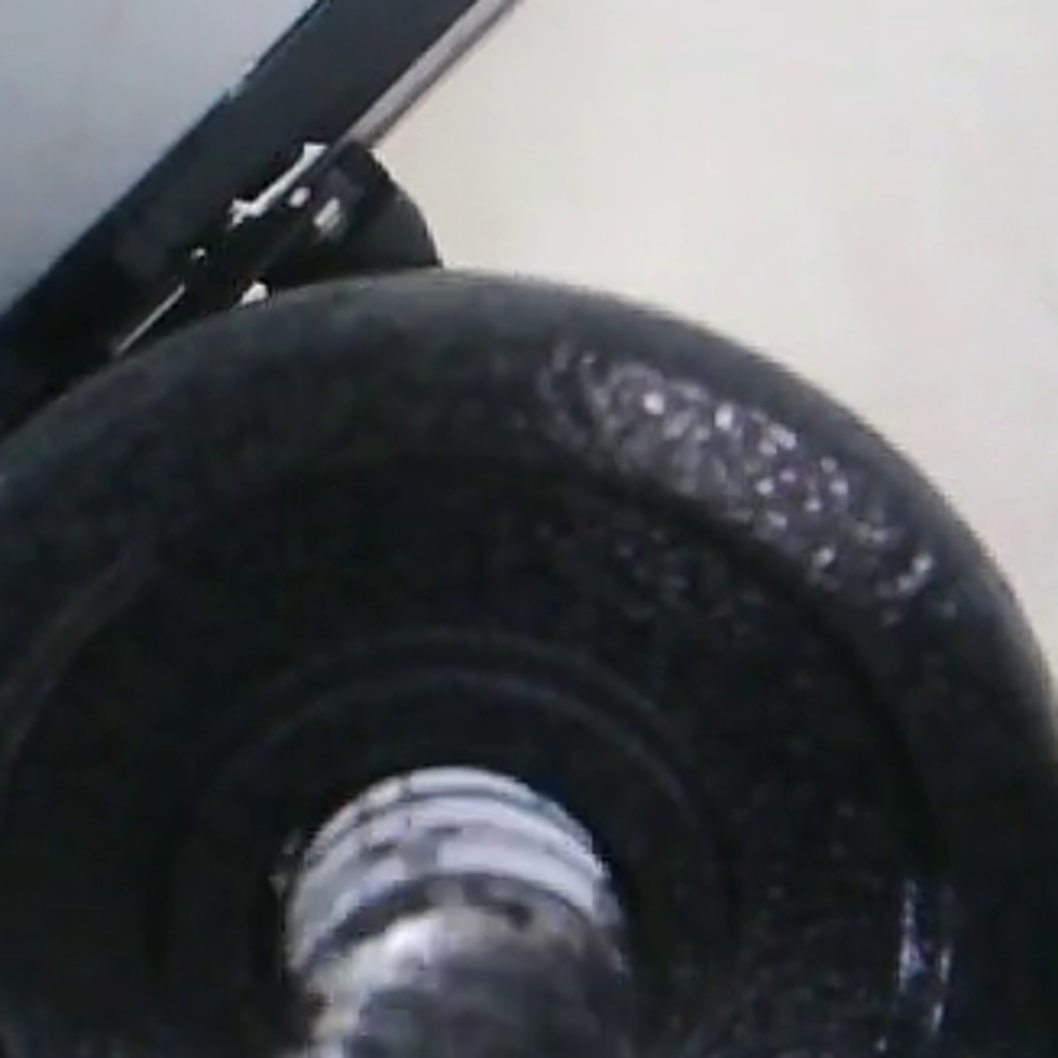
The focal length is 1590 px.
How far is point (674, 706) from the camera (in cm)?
9.4
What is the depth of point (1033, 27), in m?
0.622
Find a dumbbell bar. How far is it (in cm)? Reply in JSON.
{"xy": [457, 988], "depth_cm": 7.9}
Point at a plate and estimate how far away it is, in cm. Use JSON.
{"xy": [719, 551], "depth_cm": 9.3}
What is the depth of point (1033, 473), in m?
0.466
